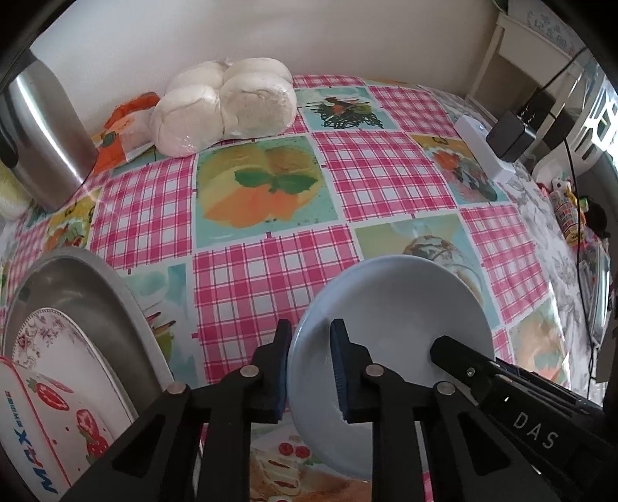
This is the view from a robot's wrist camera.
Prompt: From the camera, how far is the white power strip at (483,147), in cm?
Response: 22.8 centimeters

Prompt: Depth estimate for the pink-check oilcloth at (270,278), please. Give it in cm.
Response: 16.3 centimeters

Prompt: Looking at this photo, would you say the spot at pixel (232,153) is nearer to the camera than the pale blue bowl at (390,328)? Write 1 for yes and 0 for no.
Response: 0

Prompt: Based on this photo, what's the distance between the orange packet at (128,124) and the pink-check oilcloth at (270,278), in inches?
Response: 9.9 inches

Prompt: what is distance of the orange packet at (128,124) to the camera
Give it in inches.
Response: 6.9 inches

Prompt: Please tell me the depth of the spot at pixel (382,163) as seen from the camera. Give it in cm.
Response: 21.3 centimeters

